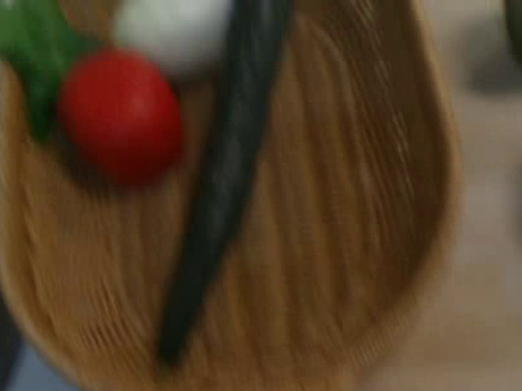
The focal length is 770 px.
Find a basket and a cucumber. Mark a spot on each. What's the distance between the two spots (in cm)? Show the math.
Basket: at (363, 255), depth ≈ 46.3 cm
Cucumber: at (223, 180), depth ≈ 46.7 cm
Gap across the image ≈ 9.6 cm
Depth gap = 46.7 - 46.3 = 0.4 cm
Straight-line distance = sqrt(gap across the image^2 + depth gap^2) = sqrt(9.6^2 + 0.4^2) = 9.6 cm
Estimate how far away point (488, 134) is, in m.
0.491
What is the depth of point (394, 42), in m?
0.472
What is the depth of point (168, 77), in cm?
52.3
